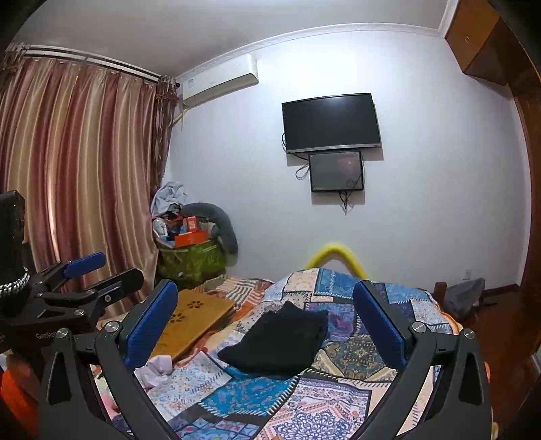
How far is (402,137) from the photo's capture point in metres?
1.230

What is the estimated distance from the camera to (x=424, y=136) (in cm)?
114.8

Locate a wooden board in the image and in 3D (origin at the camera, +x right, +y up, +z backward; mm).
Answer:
(193, 322), at (-292, -398, -757)

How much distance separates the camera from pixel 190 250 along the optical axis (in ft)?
5.140

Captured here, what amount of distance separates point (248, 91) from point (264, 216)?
117.5 centimetres

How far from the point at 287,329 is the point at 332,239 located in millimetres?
1122

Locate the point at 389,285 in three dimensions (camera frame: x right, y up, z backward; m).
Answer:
(0.522, -0.252, -0.736)

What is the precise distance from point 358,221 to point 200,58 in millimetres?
2214

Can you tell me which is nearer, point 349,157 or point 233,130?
point 349,157

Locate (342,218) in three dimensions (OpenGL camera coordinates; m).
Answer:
(0.597, 0.048, -1.527)

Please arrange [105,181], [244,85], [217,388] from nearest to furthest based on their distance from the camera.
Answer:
[217,388], [105,181], [244,85]

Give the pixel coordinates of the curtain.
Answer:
(78,190)

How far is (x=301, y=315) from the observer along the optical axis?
0.687 m

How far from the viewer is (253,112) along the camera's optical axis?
1.677 metres

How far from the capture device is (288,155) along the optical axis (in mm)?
1620

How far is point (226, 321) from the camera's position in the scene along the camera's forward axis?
35.52 inches

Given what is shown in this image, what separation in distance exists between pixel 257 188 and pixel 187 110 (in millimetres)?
1257

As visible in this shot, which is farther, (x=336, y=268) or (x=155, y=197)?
(x=155, y=197)

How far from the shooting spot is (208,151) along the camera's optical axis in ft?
6.293
